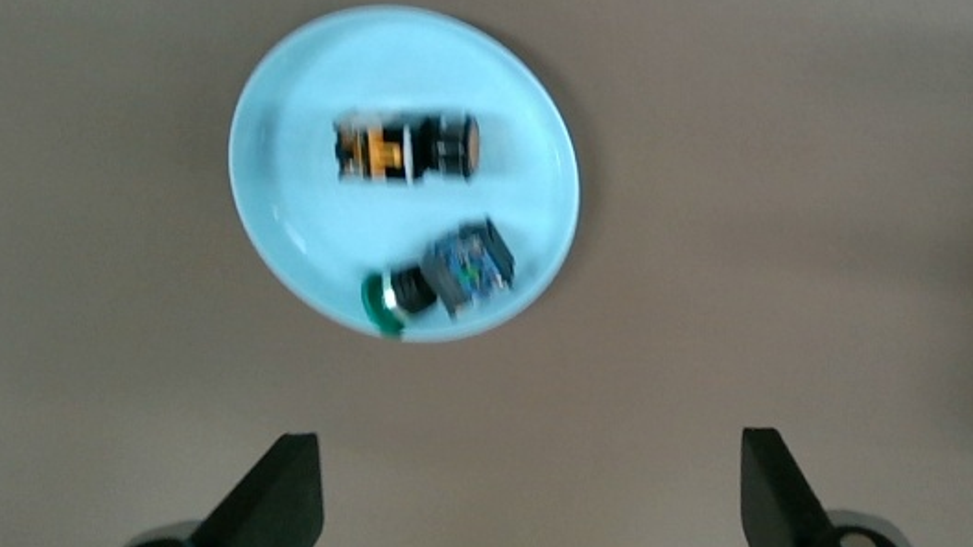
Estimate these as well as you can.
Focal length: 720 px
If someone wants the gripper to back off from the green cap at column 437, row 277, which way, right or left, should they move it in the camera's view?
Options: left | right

right

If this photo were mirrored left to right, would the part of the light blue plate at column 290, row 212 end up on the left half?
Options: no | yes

no

